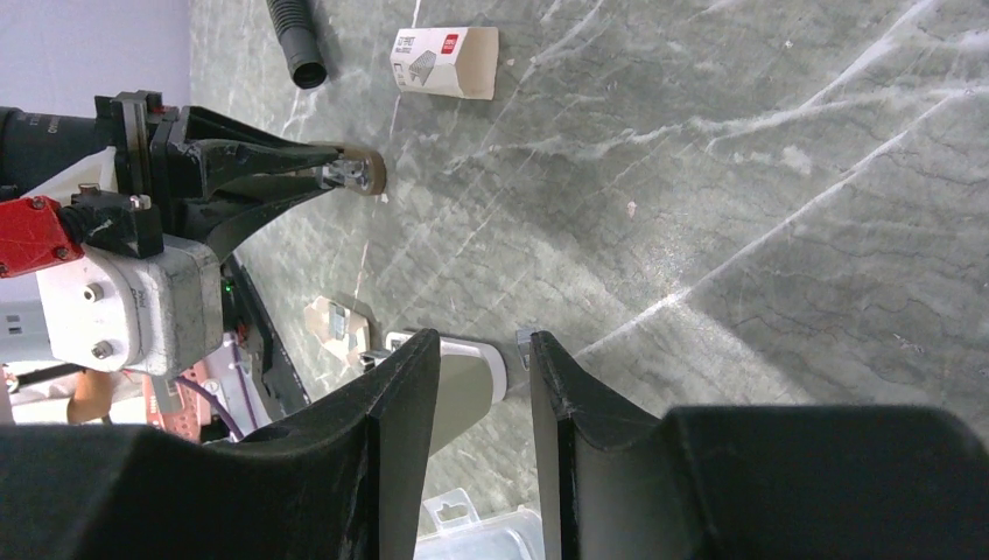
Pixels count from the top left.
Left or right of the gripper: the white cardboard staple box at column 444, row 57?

left

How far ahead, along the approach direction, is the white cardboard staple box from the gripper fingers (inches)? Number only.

4.8

